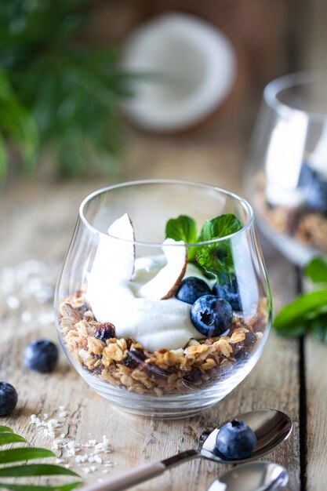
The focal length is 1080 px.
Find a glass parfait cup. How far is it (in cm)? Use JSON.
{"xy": [149, 304], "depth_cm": 41.7}
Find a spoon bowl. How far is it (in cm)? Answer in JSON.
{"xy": [263, 430], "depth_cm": 43.7}
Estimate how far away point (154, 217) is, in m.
0.567
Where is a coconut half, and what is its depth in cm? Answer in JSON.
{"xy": [177, 71], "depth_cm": 88.3}
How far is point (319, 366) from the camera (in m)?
0.503
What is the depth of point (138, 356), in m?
0.413
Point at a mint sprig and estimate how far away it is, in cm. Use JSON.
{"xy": [208, 252], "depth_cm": 41.7}
